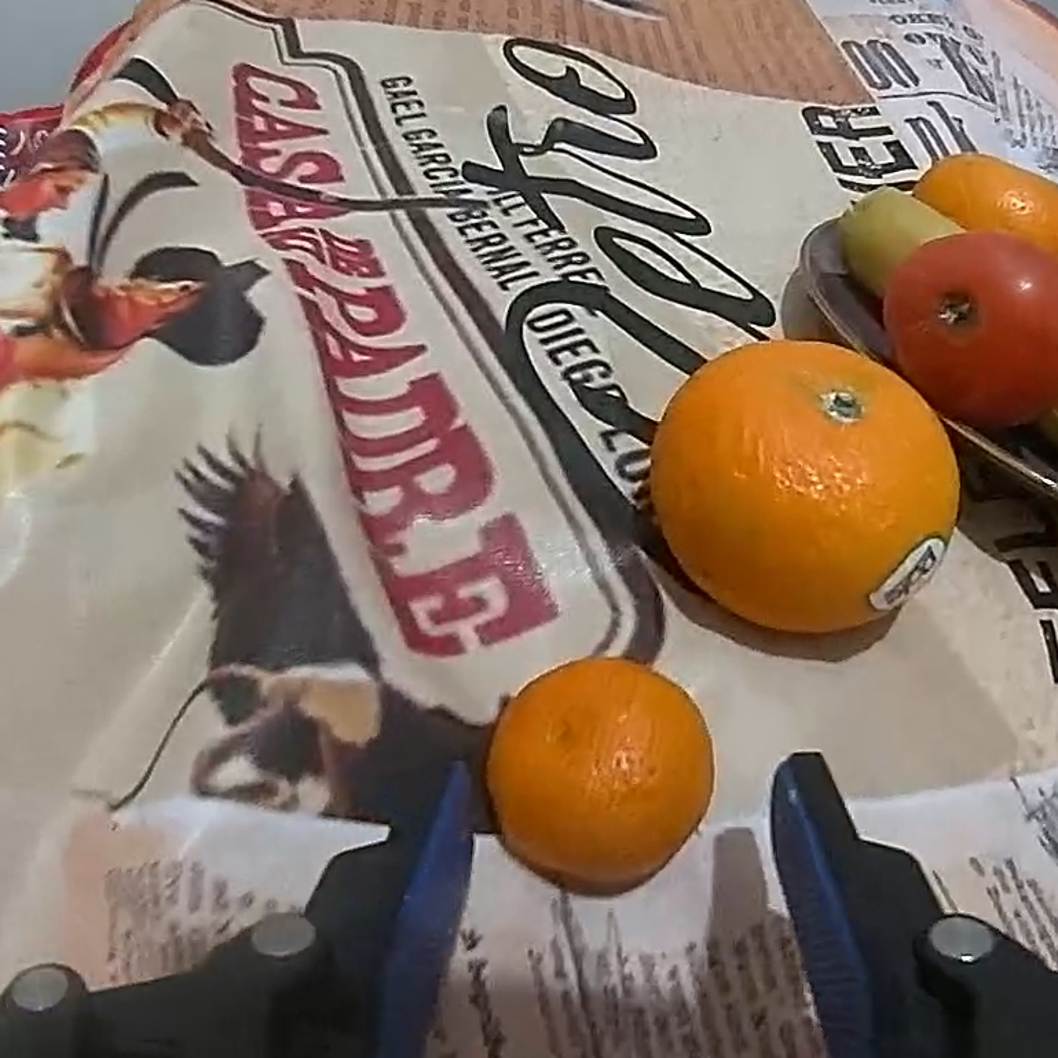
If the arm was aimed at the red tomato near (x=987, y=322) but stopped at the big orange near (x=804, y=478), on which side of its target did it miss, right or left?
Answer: Left.
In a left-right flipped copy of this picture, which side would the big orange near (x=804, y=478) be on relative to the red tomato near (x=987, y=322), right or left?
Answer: Right.
